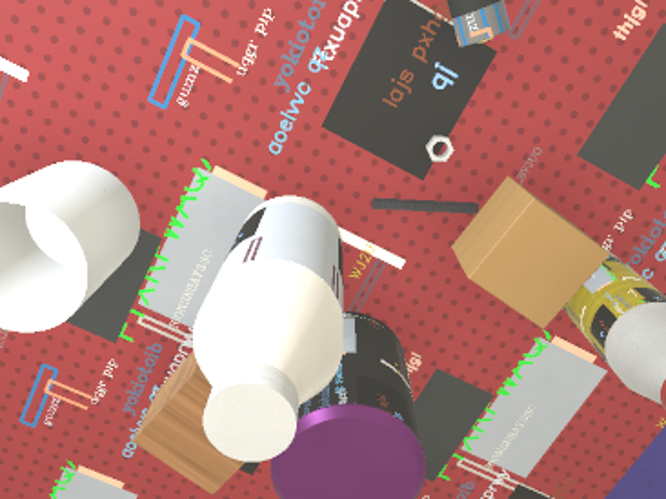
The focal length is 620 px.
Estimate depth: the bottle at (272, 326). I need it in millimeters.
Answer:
222 mm
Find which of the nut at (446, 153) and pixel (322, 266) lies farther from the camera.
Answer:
the nut at (446, 153)
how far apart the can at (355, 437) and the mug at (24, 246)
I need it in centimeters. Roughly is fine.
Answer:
22 cm
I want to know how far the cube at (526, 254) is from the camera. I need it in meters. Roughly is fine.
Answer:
0.31 m
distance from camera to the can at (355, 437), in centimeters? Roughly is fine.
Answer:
28 cm
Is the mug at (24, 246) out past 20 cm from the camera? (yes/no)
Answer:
yes
